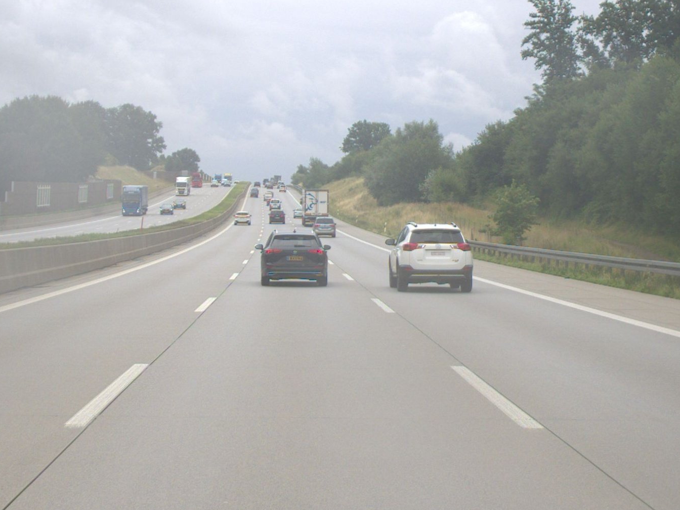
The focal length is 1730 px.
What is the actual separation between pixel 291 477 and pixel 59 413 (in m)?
4.07

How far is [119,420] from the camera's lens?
13.5 metres

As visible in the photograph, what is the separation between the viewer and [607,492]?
403 inches

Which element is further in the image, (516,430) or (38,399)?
(38,399)

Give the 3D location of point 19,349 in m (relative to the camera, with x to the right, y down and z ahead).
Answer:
(-3.94, 1.16, 21.28)

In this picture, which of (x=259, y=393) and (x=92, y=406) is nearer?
(x=92, y=406)

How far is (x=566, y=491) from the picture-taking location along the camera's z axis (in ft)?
33.6

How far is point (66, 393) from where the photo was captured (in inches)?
620

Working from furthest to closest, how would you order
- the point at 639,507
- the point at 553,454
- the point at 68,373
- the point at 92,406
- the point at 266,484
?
1. the point at 68,373
2. the point at 92,406
3. the point at 553,454
4. the point at 266,484
5. the point at 639,507

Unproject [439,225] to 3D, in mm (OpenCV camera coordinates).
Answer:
(2310, -675, 40151)

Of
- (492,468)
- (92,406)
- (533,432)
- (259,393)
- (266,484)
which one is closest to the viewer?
(266,484)

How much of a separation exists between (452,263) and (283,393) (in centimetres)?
2410

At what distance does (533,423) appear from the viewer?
13777mm

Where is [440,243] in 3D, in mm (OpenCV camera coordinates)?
(2306, -268, 39714)

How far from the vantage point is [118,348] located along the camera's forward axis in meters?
21.5

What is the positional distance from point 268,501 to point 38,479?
1540 mm

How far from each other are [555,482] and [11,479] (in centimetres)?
329

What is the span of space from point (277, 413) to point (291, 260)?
28337 millimetres

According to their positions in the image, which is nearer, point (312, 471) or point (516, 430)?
point (312, 471)

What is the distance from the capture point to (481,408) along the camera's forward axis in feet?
48.9

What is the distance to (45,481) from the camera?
10416 mm

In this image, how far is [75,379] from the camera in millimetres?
17300

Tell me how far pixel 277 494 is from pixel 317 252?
32.6 m
